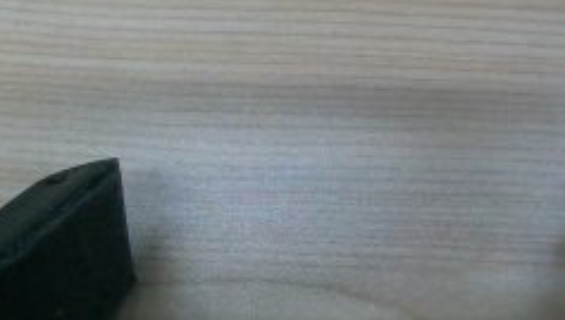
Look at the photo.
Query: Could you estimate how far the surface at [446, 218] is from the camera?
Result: Looks like 4.9 in.
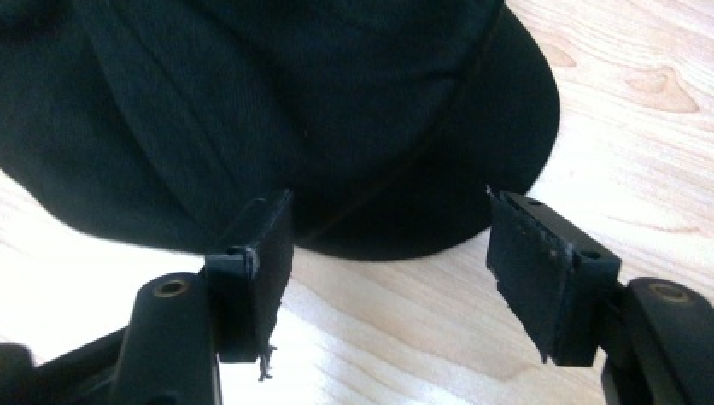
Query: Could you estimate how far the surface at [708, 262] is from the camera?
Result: Looks like 7.3 in.
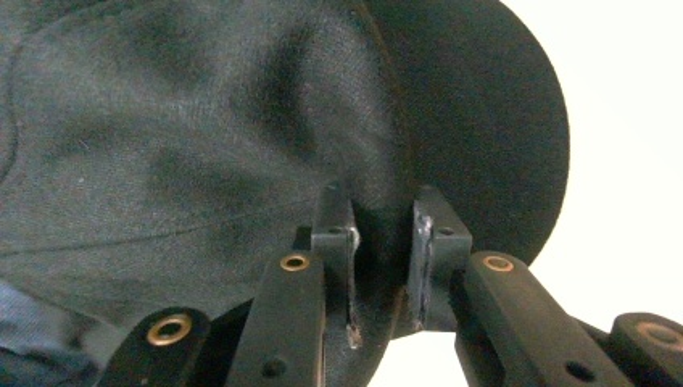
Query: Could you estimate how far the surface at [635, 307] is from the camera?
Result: Looks like 10.7 in.
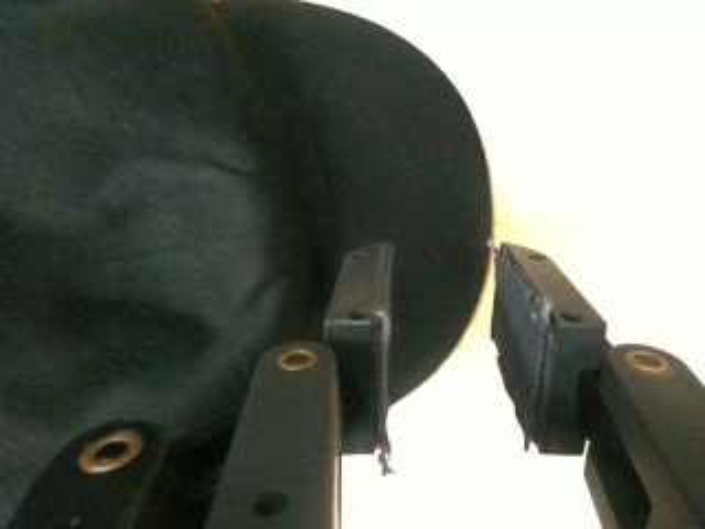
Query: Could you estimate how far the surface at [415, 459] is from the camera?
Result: Looks like 11.9 in.
